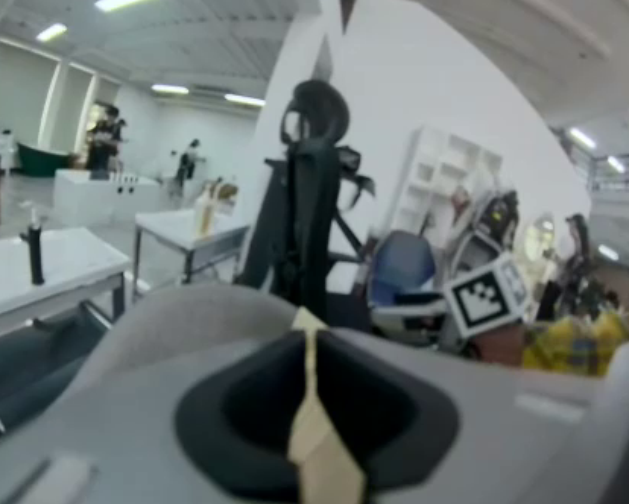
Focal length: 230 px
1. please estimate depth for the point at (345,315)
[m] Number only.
1.040
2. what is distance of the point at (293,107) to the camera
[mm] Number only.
531
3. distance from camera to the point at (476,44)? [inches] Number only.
129.8
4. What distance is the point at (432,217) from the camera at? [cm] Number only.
233.8
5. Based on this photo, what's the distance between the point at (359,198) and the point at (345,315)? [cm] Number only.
61.2
